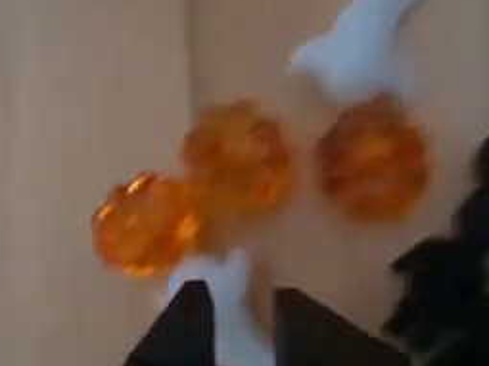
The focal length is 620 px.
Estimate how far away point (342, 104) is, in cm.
13.5
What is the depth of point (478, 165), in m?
0.12
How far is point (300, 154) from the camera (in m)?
0.14
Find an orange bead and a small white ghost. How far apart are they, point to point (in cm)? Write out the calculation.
Orange bead: pixel (152, 223), depth ≈ 13.1 cm
Small white ghost: pixel (231, 288), depth ≈ 12.8 cm
Offset in the image plane ≈ 2.1 cm
Depth offset = 13.1 − 12.8 = 0.3 cm
Distance = √(offset in the image plane² + depth offset²) = √(2.1² + 0.3²) = 2.1 cm
